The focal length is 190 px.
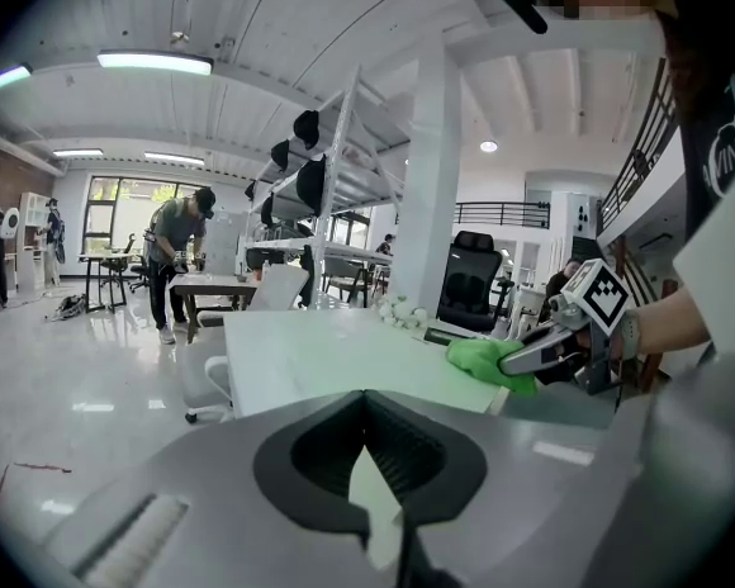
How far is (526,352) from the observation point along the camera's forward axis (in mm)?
192

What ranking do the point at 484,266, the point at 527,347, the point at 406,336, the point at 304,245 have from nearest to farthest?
the point at 527,347 < the point at 406,336 < the point at 304,245 < the point at 484,266

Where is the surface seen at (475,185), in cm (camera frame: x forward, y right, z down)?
(559.1, 372.5, -373.8)

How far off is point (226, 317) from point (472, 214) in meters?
7.500

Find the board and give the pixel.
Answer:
[330, 351]

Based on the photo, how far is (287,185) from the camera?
3.703 ft

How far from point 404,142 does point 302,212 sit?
118.7 centimetres

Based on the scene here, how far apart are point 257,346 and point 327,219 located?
599 mm

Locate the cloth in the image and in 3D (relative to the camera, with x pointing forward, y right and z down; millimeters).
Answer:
[484, 356], at (229, 160, 85)

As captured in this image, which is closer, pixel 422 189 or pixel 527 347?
pixel 527 347

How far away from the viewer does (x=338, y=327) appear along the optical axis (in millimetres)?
524

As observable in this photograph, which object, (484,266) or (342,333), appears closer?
(342,333)

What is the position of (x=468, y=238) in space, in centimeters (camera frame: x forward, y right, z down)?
(162.8, 93.5, -51.5)

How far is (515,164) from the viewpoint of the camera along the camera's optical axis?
461.7 cm

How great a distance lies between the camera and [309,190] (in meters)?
0.721

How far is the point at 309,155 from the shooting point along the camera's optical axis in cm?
143.7

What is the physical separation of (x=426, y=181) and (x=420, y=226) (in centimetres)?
24.4

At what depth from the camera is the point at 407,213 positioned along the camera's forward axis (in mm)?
981

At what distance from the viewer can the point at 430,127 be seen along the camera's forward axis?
0.857 meters
